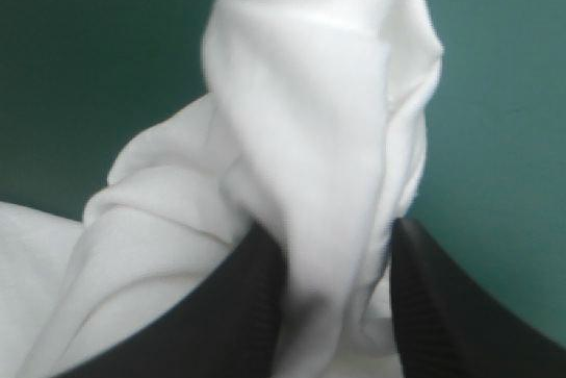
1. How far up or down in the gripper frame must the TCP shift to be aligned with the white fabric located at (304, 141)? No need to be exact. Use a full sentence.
Relative to where the jaws point in the wrist view, the white fabric is 3 centimeters up.
